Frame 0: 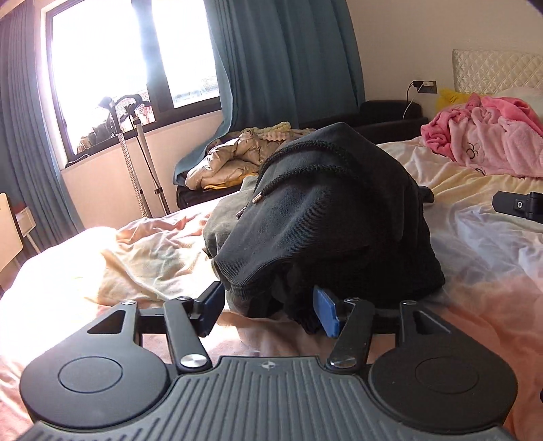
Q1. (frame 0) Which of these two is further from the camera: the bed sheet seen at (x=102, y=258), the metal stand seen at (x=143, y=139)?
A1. the metal stand

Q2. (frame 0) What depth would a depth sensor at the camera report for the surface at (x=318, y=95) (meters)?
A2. 1.75 m

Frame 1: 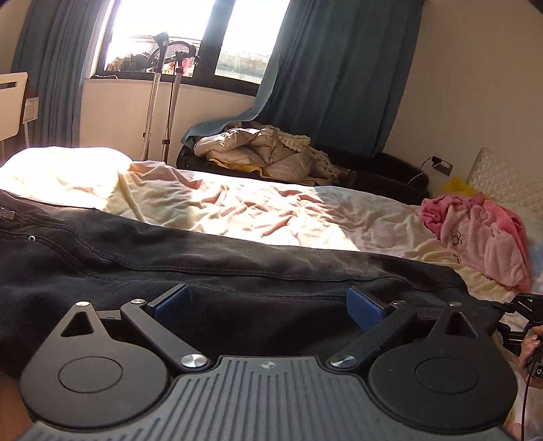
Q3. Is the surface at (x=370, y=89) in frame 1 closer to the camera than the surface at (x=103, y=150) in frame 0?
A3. no

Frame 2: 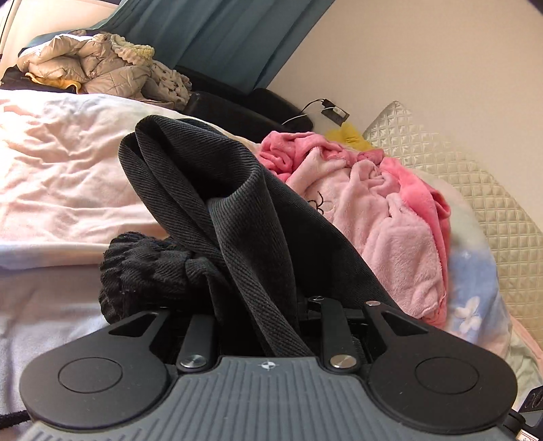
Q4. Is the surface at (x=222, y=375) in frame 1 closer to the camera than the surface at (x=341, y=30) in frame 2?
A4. yes

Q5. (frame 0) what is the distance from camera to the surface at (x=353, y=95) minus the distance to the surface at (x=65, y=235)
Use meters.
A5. 0.45 m

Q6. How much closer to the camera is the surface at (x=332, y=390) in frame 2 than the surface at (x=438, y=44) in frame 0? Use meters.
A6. 0.93 m

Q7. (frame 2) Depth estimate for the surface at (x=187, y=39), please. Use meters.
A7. 1.13 m

